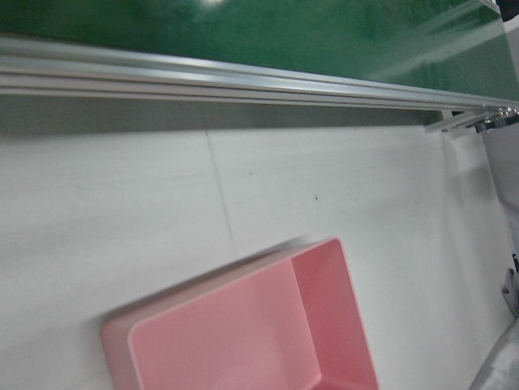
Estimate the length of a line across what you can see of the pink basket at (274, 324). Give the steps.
Real size: about 33.7 cm
Edges: (112, 374), (359, 312)
Apparent size = sqrt((359 - 112)^2 + (374 - 312)^2) = 255 px
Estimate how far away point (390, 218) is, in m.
0.85
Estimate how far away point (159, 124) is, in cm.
50.4
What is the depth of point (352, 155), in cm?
79.2
